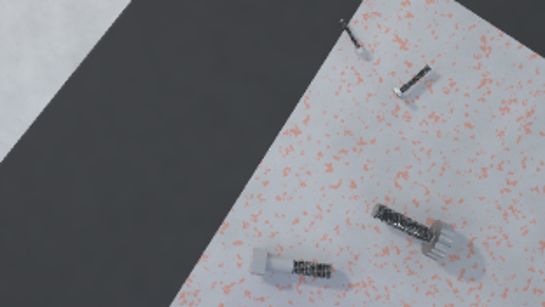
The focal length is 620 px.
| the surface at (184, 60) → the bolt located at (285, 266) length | 14 centimeters |
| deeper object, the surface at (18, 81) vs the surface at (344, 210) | The surface at (18, 81) |
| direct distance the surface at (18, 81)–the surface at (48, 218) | 77 centimeters |
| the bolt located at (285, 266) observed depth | 39 centimeters |
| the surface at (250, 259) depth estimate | 40 centimeters |
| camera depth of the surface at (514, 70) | 38 centimeters |
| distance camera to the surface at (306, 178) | 39 centimeters |
